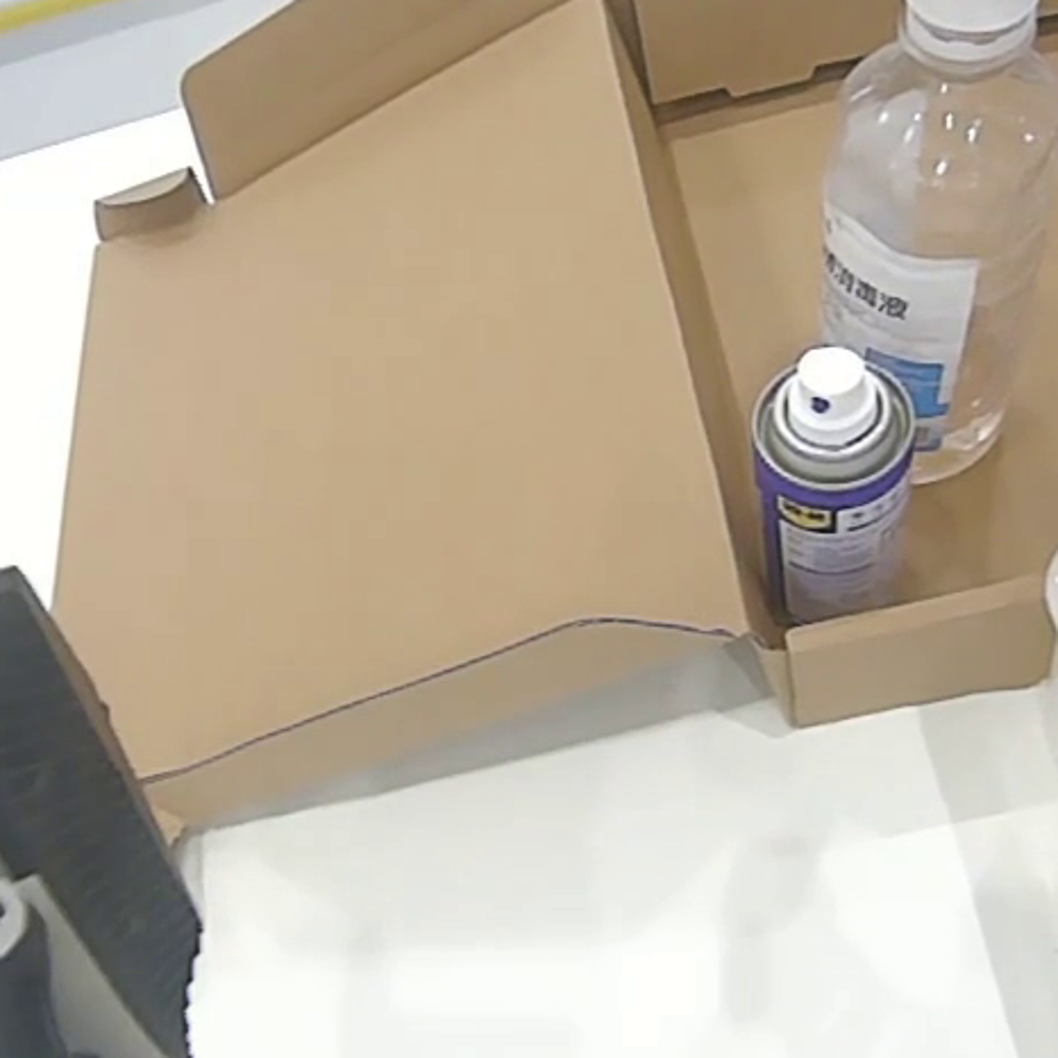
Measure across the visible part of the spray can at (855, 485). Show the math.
Actual size ≈ 4.1 cm
Edge pixels: (759, 485), (911, 485)
Apparent size = 911 - 759 = 152 px
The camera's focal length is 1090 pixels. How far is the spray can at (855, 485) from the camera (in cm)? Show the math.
Depth = focal length * actual size / apparent size = 1090 * 4.1 / 152 = 29.4 cm
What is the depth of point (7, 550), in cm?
45.4
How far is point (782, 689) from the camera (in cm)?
32.4
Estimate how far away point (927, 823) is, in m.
0.34
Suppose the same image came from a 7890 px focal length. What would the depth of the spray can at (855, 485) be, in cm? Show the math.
Depth = focal length * actual size / apparent size = 7890 * 4.1 / 152 = 212.8 cm
